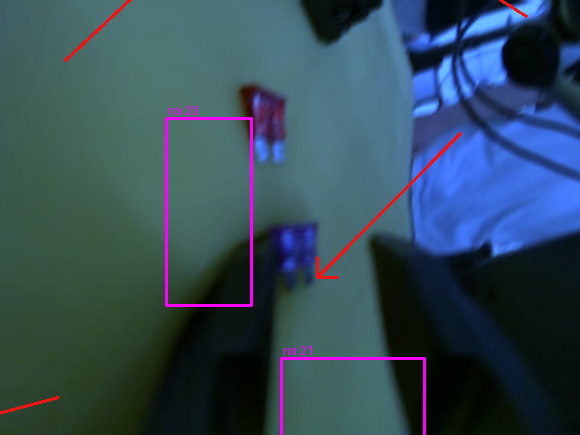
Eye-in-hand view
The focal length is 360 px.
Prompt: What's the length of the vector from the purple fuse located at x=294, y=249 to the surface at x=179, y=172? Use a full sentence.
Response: The distance from the purple fuse located at x=294, y=249 to the surface at x=179, y=172 is 1.5 inches.

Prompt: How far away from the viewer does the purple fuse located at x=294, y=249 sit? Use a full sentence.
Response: Looking through the camera, the purple fuse located at x=294, y=249 is about 3.9 inches away.

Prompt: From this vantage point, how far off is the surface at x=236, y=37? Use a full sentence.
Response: Seen from the camera, the surface at x=236, y=37 lies at a depth of 4.1 inches.

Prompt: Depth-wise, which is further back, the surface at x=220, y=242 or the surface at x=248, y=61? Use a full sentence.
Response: Measured from the camera, the farther of the surface at x=220, y=242 and the surface at x=248, y=61 is the surface at x=248, y=61.

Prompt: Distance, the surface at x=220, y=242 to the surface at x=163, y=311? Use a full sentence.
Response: Measured point to point, the surface at x=220, y=242 and the surface at x=163, y=311 are 0.8 inches apart.

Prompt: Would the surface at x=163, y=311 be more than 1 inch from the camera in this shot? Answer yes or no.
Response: Yes.

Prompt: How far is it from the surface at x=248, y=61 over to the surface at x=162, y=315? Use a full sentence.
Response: Taking depth into account, the surface at x=248, y=61 and the surface at x=162, y=315 are 3.0 inches apart.

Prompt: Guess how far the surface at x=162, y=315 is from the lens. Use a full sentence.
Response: From the viewpoint of this photo, the surface at x=162, y=315 is 2.6 inches away.

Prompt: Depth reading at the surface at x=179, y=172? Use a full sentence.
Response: The camera's distance to the surface at x=179, y=172 comes out to 3.0 inches.

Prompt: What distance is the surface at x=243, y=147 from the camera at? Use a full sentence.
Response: Relative to the camera, the surface at x=243, y=147 sits at a depth of 3.8 inches.

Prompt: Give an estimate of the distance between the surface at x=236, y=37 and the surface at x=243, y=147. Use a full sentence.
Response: Taking depth into account, the surface at x=236, y=37 and the surface at x=243, y=147 are 1.3 inches apart.

